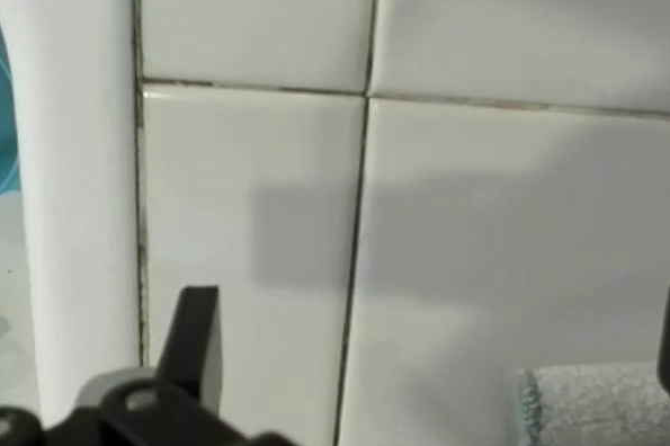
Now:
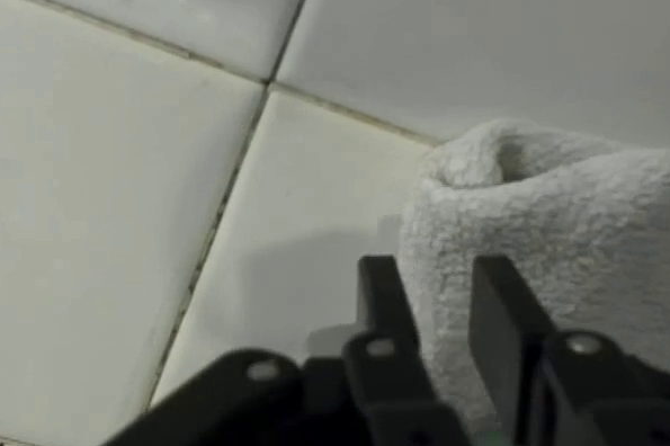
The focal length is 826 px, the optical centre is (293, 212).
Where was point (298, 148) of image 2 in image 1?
out of view
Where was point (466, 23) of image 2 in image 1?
out of view
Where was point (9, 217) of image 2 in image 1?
[597, 297]
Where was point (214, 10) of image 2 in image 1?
out of view
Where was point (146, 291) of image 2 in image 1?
out of view
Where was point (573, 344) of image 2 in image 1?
on the gripper
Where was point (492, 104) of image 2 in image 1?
out of view
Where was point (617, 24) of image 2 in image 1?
out of view
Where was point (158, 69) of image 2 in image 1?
out of view
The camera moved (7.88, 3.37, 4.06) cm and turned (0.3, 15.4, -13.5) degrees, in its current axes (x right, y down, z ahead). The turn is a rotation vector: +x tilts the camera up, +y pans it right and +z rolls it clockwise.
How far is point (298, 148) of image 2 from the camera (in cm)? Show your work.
In image 1: out of view, so can't triangulate
Depth by eye ≈ 19.3 cm
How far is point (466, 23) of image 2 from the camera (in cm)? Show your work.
In image 1: out of view, so can't triangulate
Depth by eye ≈ 18.6 cm
